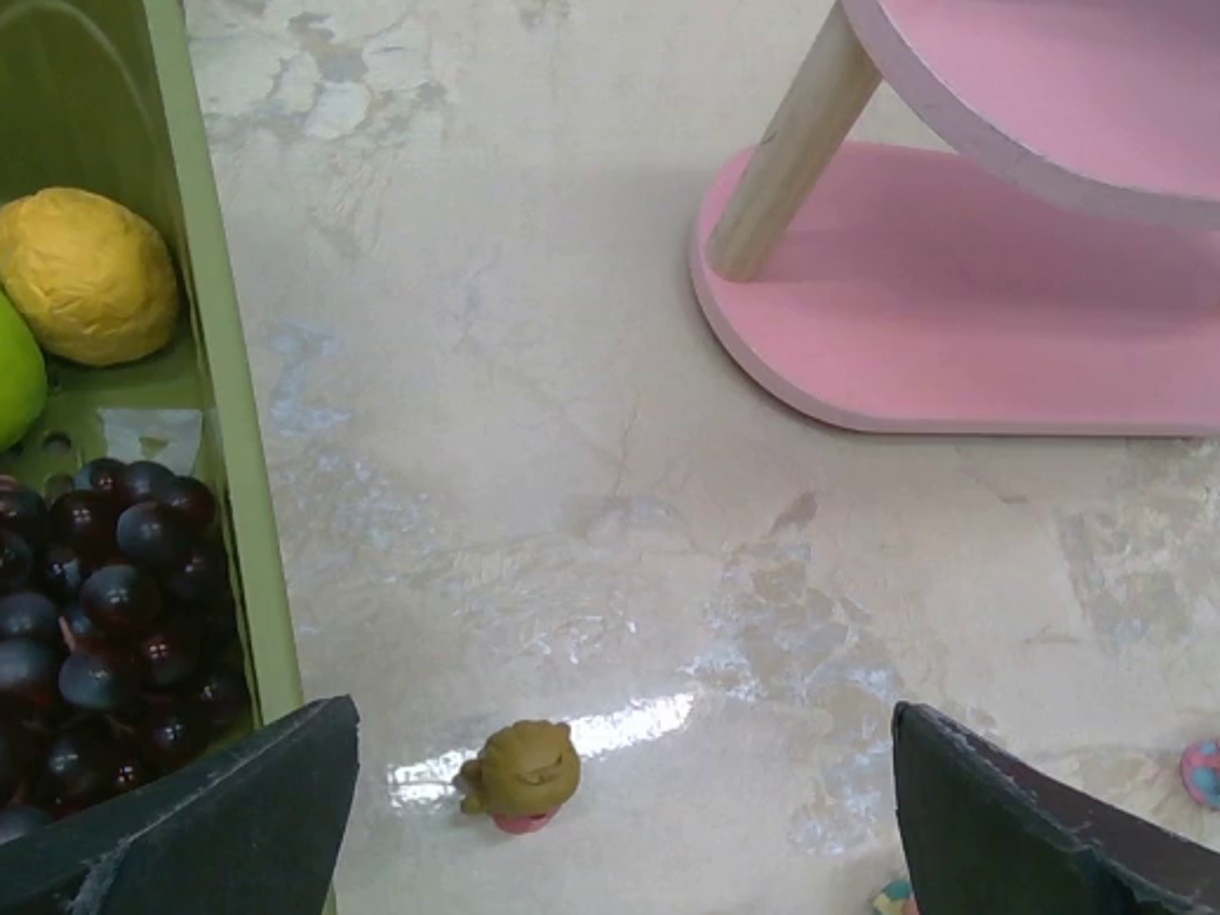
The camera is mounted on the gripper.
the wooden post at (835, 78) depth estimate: 0.347 m
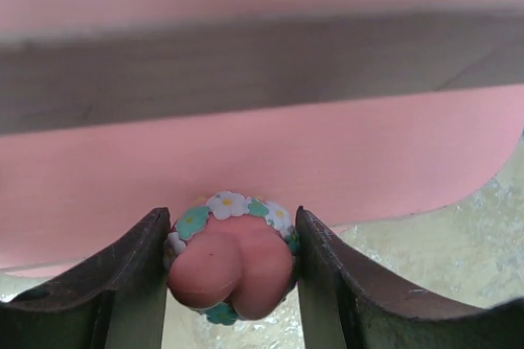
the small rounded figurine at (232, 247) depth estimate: 0.113 m
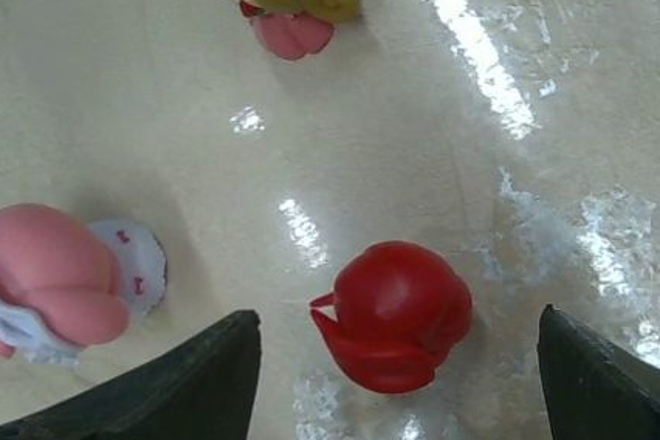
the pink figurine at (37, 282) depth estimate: 0.157 m
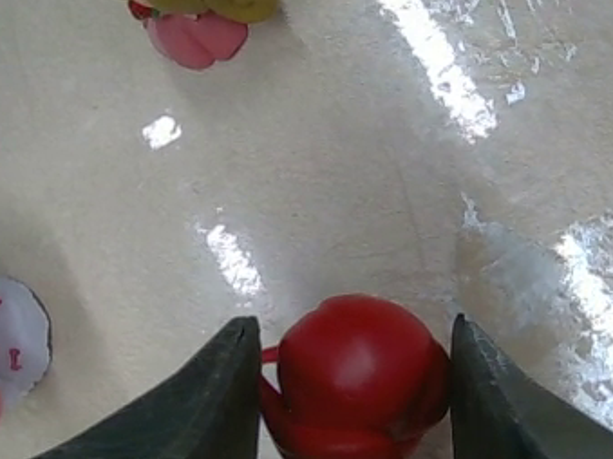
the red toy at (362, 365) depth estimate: 0.128 m
